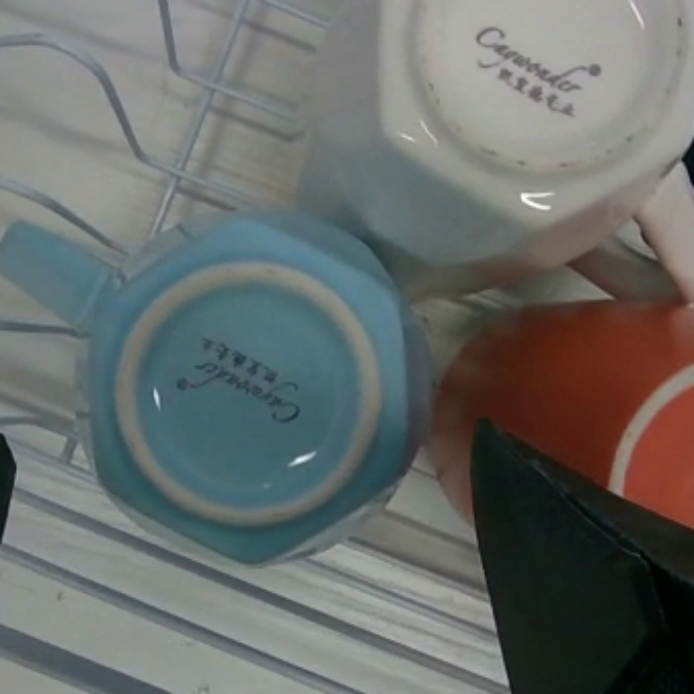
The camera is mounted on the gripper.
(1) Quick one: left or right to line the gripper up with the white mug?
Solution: Right
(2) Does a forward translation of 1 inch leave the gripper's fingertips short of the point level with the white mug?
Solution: Yes
